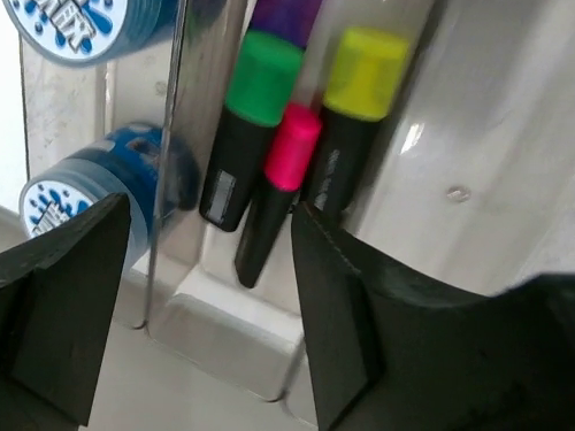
> how wide the pink cap is?
[a] 1.7 cm
[b] 3.4 cm
[a]
> What is the longest dimension of the pink cap?
[a] 3.9 cm
[b] 2.4 cm
[c] 6.2 cm
[d] 1.5 cm
[a]
